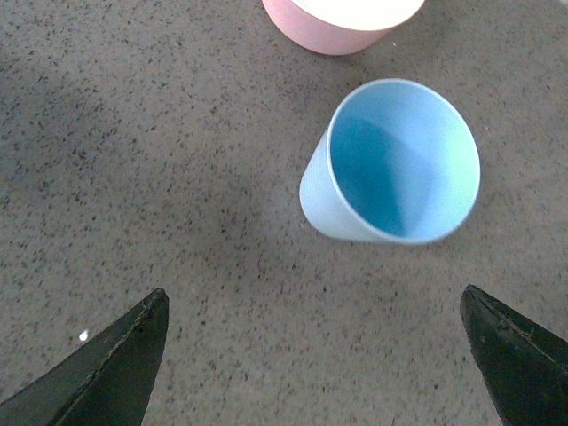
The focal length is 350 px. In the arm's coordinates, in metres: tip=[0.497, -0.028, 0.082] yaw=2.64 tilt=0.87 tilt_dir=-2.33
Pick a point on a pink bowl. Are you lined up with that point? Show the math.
Pink bowl: at (312, 28)
Where the gripper would land if lowered vertically: (237, 312)
Offset right in the image ≈ 0.030 m
Offset up in the image ≈ 0.173 m
Image right, in the arm's axes = (cos(yaw), sin(yaw)) = (cos(2.64), sin(2.64)) = (-0.877, 0.481)
Image up, in the arm's axes = (-sin(yaw), cos(yaw)) = (-0.481, -0.877)
Move = offset right × image right + offset up × image up = 0.030 × (-0.877, 0.481) + 0.173 × (-0.481, -0.877) = (-0.110, -0.137) m
Goal = tip + move = (0.497, -0.028) + (-0.110, -0.137) = (0.387, -0.165) m
Length of the move = √((-0.110)² + (-0.137)²) = 0.176 m
Lined up (within 0.02 m)? 0.176 ≥ 0.02, so no
